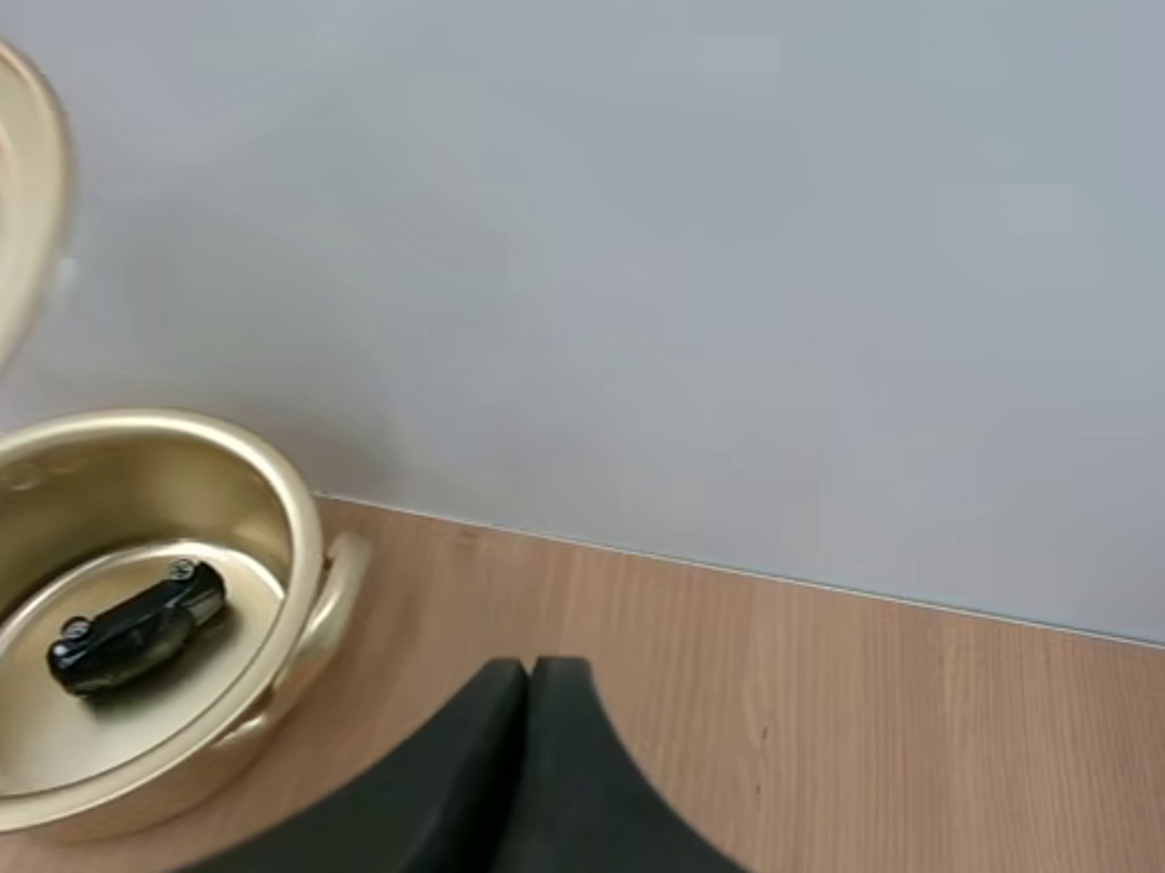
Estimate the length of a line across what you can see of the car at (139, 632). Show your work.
Actual size ≈ 3.0 cm
Opposite edges: (121, 600), (159, 666)
Size in the image = sqrt((159 - 121)^2 + (666 - 600)^2) = 76 px
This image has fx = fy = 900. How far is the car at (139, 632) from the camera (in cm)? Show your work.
Depth = focal length * actual size / size in the image = 900 * 3.0 / 76 = 35.5 cm
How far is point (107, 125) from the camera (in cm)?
28.1
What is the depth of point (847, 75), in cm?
22.5
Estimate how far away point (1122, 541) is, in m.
0.34
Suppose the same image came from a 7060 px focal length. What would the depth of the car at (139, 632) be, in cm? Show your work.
Depth = focal length * actual size / size in the image = 7060 * 3.0 / 76 = 278.7 cm
